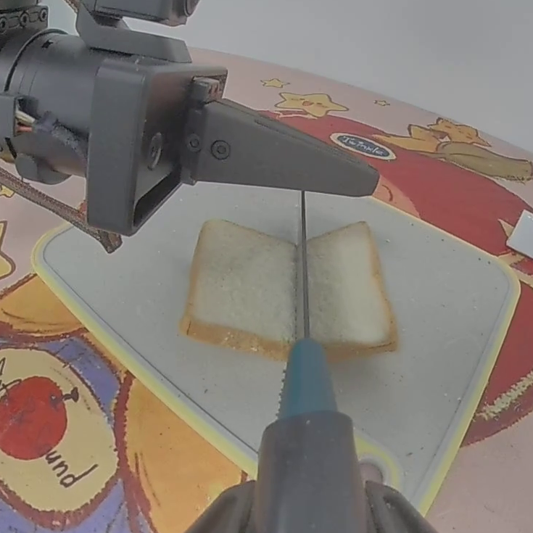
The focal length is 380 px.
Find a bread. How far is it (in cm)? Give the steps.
Location: (244, 287)
Edge pixels: (188, 288), (387, 292)
Size in pixels = sqrt((387 - 188)^2 + (292 - 288)^2) = 199 px
True size ≈ 9.9 cm
Depth = focal length * true size / size in pixels = 380 * 9.9 / 199 = 18.9 cm
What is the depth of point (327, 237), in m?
0.218
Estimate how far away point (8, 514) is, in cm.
10.9
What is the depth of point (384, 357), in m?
0.178
